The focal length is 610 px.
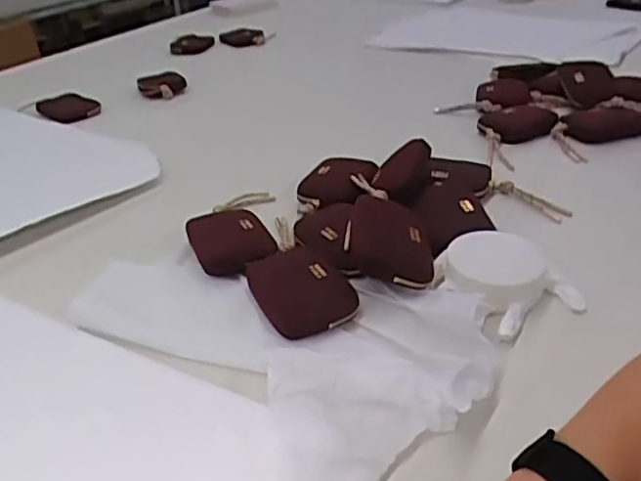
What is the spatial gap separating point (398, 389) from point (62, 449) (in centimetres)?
25.8

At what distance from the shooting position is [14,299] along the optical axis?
1.991 ft

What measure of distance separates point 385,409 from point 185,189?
3.784 ft

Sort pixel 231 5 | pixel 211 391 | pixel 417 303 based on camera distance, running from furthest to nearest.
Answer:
pixel 231 5 > pixel 417 303 > pixel 211 391

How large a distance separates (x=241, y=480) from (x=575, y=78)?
2.869 feet

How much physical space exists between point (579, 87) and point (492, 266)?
21.22 inches

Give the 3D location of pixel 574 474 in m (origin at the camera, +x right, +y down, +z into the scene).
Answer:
(0.123, 0.113, 0.296)

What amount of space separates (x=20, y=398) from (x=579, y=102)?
3.167 ft

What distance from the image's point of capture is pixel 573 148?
87.0 centimetres

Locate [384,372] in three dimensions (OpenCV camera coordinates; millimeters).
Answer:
(52, 107, 495)

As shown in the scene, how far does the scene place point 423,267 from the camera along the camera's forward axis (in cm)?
60.5

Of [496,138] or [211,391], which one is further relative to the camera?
[496,138]

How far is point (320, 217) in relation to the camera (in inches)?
26.87

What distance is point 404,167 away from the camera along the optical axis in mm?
786

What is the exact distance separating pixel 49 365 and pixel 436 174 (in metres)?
0.493

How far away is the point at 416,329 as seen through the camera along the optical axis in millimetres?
540

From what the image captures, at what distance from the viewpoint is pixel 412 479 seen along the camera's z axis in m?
0.418

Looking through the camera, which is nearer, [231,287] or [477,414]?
[477,414]

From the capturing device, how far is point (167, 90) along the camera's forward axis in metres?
1.236

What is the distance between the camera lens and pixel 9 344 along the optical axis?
0.554 meters

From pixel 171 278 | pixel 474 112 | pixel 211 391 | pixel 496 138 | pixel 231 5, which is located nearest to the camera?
pixel 211 391

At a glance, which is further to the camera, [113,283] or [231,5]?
[231,5]

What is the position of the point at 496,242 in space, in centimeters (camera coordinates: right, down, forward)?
(18.0, 0.2, 62.6)
